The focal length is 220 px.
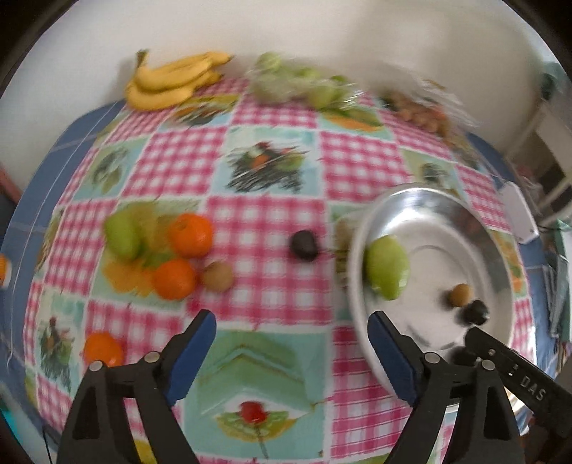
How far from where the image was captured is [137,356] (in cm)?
14.1

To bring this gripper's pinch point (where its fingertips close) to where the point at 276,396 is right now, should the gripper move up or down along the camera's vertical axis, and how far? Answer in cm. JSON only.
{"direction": "down", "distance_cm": 7.7}

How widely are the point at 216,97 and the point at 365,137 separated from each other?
263 millimetres

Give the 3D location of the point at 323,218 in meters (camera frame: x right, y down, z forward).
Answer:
(0.033, -0.032, 0.210)

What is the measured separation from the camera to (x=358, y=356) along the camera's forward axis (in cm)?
16.0

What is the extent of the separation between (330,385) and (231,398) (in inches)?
3.10

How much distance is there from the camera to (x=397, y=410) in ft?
0.453

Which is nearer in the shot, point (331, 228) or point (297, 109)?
point (331, 228)

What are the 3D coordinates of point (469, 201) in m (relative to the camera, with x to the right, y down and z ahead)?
(0.281, -0.078, 0.251)

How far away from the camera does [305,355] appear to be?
15.8 cm

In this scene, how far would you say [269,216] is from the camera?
206mm

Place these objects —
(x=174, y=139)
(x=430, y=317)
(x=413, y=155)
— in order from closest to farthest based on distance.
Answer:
(x=430, y=317)
(x=174, y=139)
(x=413, y=155)

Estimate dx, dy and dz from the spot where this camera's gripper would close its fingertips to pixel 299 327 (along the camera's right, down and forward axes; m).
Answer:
(0.008, 0.026, 0.037)

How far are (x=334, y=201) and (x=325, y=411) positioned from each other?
197 mm

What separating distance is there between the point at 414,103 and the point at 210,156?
407 millimetres

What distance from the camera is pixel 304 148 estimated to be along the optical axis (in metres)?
0.250

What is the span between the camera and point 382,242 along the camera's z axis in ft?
0.551

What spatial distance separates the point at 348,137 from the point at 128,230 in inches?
11.27

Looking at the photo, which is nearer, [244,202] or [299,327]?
[299,327]

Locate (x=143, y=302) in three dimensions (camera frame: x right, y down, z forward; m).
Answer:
(-0.132, 0.046, 0.162)

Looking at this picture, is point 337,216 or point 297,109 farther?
point 297,109

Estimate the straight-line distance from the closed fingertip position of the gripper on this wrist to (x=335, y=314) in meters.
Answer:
0.060

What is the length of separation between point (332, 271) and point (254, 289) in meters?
0.069

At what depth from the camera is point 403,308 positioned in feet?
0.588

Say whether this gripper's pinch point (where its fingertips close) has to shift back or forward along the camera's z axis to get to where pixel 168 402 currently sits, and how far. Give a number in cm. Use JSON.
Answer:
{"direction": "back", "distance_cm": 8.4}

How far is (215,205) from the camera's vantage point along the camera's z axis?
0.208 m

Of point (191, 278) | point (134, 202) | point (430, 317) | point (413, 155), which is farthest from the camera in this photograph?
point (413, 155)
